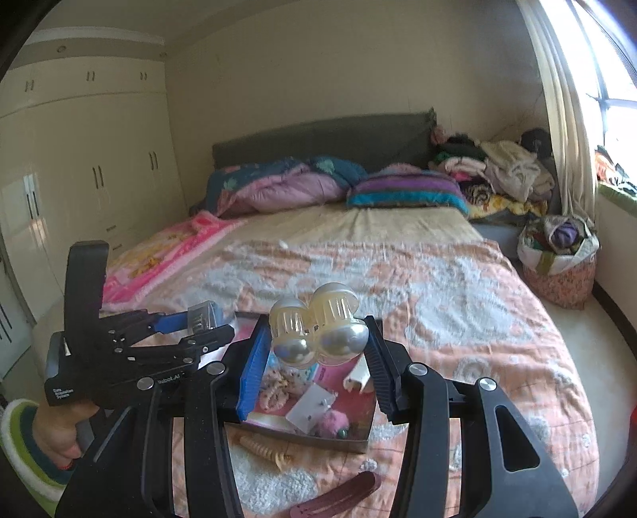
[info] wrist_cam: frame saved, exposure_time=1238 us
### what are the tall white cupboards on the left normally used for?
storing clothes and household stuff

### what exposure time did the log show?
1238 us

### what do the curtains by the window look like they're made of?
some kind of fabric

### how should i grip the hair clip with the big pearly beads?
squeeze it gently so the beads don't pop off or get scratched.

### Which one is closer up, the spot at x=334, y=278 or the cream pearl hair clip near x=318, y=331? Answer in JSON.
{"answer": "cream pearl hair clip near x=318, y=331"}

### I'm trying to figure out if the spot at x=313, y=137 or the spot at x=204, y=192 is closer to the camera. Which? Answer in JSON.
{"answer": "spot at x=313, y=137"}

